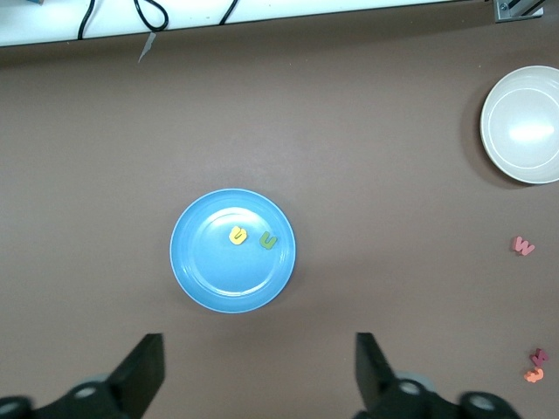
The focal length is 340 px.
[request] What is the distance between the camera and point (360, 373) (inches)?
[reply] 5.5 in or so.
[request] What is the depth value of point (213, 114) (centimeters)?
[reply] It's 55.6 cm away.
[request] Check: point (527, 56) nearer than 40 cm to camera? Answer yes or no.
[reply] No.
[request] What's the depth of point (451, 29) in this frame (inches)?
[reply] Its depth is about 22.6 in.
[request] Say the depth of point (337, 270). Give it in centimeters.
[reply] About 56.7 cm from the camera.
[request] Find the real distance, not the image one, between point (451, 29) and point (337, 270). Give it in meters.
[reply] roughly 0.456 m
